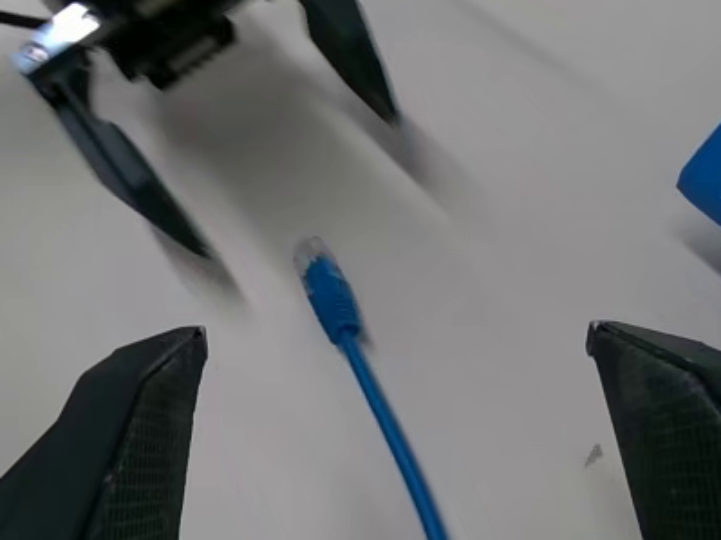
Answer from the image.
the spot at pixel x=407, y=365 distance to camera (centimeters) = 22.2
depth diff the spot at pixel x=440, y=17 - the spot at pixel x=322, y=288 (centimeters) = 9.5
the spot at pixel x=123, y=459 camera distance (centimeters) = 6.6
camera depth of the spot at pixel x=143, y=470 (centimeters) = 7.2
